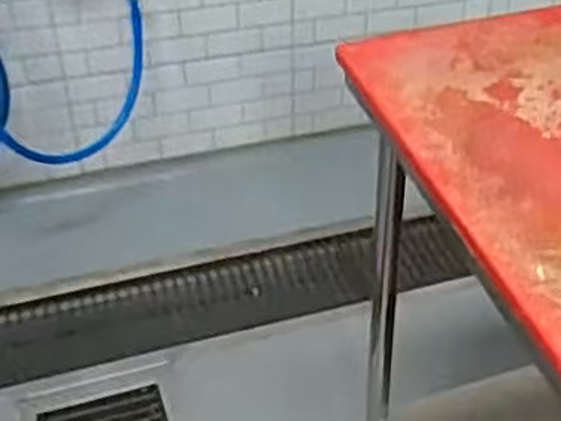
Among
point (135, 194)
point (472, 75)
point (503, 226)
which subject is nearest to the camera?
point (503, 226)

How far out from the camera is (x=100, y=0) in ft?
6.501

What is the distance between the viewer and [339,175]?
2453 mm

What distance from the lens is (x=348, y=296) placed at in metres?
2.083

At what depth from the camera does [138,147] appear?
220.9 cm

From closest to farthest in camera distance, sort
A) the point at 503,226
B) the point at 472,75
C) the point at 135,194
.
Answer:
1. the point at 503,226
2. the point at 472,75
3. the point at 135,194

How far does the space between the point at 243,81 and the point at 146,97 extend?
0.233 m

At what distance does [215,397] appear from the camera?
1.762 meters

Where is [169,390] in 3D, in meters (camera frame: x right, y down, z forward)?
(-0.211, 0.350, 1.825)

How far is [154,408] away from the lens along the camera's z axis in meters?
1.801

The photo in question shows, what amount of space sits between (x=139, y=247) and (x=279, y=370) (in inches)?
30.82

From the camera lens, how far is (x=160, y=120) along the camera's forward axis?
2195 mm

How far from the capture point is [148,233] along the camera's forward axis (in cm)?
239.4

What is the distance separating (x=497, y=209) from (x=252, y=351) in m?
0.985

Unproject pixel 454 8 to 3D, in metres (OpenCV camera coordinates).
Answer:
(0.433, -0.500, 2.290)

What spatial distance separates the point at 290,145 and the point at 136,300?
23.26 inches

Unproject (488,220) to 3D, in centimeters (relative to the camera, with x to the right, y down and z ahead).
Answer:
(19.7, 0.9, 86.1)

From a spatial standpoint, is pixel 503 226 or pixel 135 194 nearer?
pixel 503 226

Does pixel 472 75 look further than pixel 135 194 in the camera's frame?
No

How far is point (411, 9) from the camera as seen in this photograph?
2255mm

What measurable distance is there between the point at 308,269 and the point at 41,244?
0.670m

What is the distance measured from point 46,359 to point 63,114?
535 millimetres
